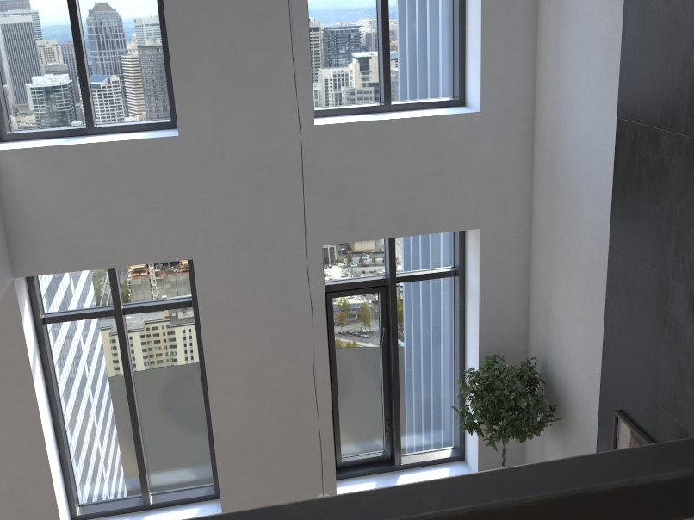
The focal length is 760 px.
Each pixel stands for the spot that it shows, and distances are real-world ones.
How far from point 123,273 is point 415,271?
2.48m

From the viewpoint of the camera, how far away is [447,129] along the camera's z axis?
589 centimetres

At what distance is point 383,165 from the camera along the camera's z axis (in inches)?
231

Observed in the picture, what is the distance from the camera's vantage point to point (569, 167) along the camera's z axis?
18.1ft

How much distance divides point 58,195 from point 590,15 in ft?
12.7

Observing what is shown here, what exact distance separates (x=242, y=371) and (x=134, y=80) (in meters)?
2.43

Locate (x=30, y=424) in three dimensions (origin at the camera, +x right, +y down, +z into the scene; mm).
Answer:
(-2475, 1282, 5981)

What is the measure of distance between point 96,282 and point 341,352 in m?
2.19

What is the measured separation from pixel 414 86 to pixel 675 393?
3.27m

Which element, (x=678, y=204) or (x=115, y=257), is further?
(x=115, y=257)

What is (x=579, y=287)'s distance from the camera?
220 inches

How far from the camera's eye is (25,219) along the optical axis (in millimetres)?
5480

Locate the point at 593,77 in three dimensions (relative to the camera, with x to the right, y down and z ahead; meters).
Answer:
(1.63, -1.21, 5.04)

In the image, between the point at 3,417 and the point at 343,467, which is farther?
the point at 343,467

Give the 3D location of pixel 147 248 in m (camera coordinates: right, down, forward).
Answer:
(-1.50, -0.09, 5.72)

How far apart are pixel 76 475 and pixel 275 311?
241 cm

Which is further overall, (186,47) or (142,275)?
(142,275)

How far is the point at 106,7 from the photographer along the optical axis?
18.3 ft

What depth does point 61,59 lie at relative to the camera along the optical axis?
5616 millimetres

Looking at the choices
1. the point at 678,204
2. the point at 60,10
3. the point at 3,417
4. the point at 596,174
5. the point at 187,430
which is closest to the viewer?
the point at 678,204

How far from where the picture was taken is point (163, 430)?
6.74m

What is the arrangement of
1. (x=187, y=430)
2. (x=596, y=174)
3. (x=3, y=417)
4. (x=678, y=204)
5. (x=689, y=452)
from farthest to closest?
1. (x=187, y=430)
2. (x=3, y=417)
3. (x=596, y=174)
4. (x=678, y=204)
5. (x=689, y=452)

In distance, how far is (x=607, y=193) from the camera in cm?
505
